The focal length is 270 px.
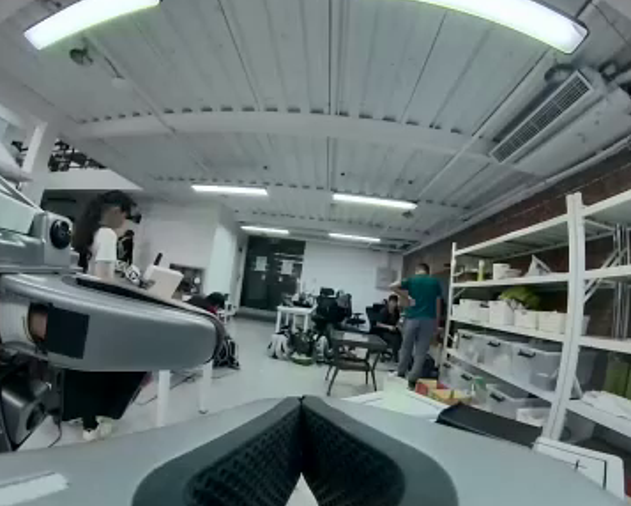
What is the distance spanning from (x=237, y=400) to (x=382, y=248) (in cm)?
456.8

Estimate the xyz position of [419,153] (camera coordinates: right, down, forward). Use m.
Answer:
(1.287, -1.229, 3.092)

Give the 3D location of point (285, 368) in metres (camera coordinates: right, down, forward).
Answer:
(-0.403, 1.591, 3.461)

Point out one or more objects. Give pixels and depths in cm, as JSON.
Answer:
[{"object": "container", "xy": [495, 421], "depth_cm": 55.6}]

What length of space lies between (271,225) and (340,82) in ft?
12.869

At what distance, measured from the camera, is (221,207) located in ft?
18.230

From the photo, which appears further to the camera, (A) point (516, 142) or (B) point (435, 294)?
(B) point (435, 294)

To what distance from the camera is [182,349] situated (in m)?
0.116

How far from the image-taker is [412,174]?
3649 mm

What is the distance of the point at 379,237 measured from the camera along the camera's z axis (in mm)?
5804

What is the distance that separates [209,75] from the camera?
82.49 inches

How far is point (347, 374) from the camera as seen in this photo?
3561 mm

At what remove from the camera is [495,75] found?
1.694 m

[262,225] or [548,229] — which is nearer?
[548,229]

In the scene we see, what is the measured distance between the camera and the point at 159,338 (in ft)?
0.363

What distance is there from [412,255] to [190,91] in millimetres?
5312

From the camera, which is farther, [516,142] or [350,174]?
[350,174]

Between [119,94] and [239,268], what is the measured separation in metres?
4.083
